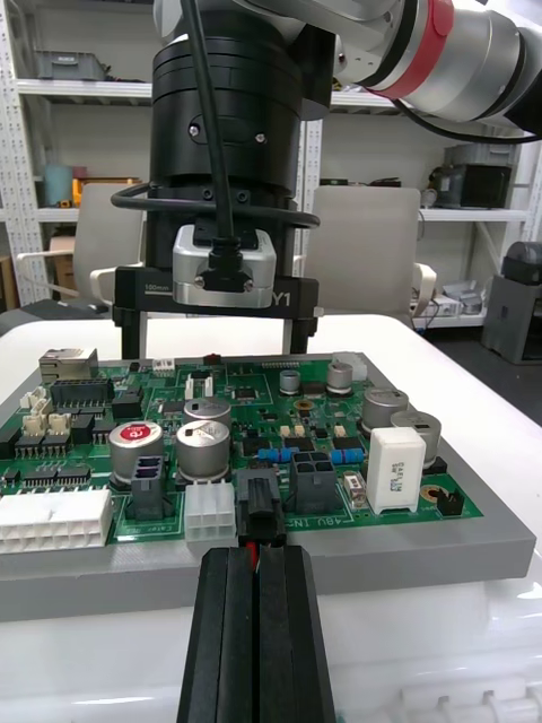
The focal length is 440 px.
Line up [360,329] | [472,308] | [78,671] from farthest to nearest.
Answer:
[472,308] > [360,329] > [78,671]

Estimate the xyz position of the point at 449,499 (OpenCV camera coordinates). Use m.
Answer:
(0.058, 0.045, 0.141)

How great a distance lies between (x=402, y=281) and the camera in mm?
1749

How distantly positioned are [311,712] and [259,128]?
0.762ft

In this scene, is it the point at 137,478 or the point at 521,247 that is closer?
the point at 137,478

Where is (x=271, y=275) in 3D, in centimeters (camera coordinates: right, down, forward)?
(0.2, -3.5, 18.2)

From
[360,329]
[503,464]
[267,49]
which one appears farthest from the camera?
[360,329]

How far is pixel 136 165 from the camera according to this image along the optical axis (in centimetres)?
260.0

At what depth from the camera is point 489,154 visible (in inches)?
99.39

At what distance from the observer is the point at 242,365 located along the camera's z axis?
10.09 inches

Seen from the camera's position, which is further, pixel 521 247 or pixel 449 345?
pixel 449 345

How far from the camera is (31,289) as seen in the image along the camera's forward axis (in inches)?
89.80

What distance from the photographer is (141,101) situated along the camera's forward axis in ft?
7.443

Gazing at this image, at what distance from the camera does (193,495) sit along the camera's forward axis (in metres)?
0.135

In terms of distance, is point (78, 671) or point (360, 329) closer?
point (78, 671)

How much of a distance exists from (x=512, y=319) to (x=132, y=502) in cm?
275.7

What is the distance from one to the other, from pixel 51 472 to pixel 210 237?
10.9cm

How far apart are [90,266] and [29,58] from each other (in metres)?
1.343

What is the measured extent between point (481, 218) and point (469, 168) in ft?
0.976

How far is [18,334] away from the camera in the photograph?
30.03 inches

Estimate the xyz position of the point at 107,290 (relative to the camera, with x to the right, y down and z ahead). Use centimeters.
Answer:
(-56.1, -24.3, 155.6)

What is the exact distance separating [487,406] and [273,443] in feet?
1.453

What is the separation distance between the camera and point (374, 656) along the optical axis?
0.134 m
